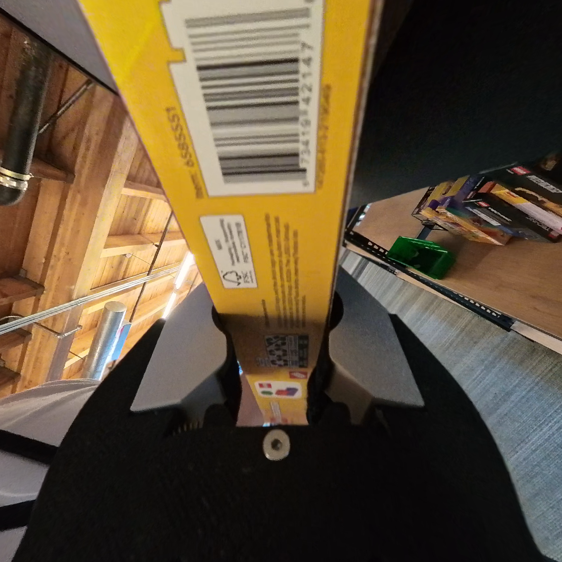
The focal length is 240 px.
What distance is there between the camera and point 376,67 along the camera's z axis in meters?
0.069

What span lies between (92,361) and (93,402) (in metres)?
4.261

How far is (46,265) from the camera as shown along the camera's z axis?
7.872 feet

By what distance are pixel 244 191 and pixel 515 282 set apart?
75.1 cm

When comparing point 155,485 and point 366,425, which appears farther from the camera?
point 366,425

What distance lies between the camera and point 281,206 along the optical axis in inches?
2.26

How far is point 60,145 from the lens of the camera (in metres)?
2.089

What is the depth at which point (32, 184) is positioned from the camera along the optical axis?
214.1cm

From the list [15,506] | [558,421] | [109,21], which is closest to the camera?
[109,21]

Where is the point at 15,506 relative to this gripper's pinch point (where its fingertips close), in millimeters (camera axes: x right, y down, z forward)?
(-215, 197, 39)

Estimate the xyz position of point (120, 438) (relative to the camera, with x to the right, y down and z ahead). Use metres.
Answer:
(-0.037, 0.037, 0.055)

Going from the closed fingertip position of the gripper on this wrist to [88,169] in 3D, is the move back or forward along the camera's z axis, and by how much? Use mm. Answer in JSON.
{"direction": "forward", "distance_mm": 1982}

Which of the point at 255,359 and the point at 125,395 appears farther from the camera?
the point at 255,359

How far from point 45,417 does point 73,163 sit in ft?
9.028

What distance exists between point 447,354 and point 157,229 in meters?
4.706

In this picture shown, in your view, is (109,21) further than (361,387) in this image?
No

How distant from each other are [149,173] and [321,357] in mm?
4245

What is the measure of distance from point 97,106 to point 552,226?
292.9 cm

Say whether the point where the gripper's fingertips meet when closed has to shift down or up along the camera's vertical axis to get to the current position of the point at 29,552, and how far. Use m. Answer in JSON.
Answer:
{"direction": "down", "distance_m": 0.059}

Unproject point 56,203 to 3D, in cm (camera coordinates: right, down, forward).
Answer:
(-212.9, -73.1, 223.5)

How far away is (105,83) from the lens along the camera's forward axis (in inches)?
23.37

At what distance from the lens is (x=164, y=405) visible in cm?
6.2

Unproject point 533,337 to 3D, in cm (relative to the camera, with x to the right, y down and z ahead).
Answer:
(104.9, 23.4, 98.0)

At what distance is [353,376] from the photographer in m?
0.068

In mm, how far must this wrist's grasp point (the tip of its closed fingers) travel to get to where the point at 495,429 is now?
1438

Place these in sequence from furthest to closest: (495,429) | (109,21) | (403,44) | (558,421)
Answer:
1. (495,429)
2. (558,421)
3. (403,44)
4. (109,21)

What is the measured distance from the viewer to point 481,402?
3.716ft
